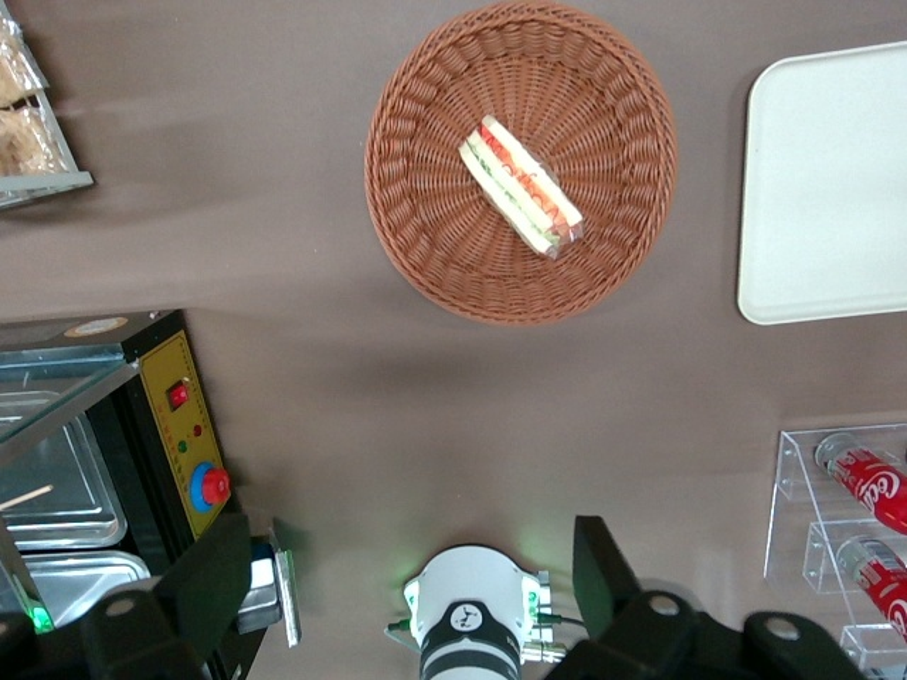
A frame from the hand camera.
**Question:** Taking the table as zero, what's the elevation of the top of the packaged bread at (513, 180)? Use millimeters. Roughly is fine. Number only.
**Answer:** 129

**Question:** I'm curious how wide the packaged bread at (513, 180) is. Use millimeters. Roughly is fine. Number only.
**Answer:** 54

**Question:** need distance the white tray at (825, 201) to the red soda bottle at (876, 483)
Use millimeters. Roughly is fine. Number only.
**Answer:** 309

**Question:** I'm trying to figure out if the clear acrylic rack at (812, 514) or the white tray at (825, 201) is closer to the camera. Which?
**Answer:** white tray

